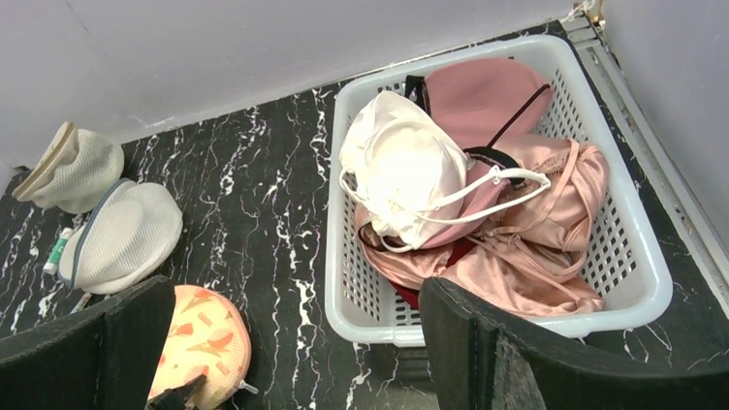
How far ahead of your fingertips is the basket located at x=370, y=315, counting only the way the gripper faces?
0.13 m
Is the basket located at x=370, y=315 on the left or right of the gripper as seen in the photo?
Right
